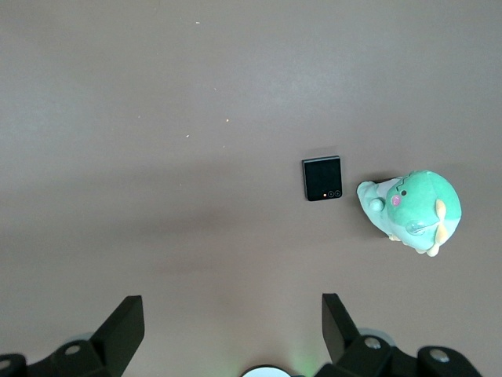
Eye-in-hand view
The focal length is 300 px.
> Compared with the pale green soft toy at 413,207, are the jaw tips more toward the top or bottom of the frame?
bottom
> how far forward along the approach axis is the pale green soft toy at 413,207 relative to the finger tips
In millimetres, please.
around 282 mm
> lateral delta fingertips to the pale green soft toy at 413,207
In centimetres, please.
25.1 cm right
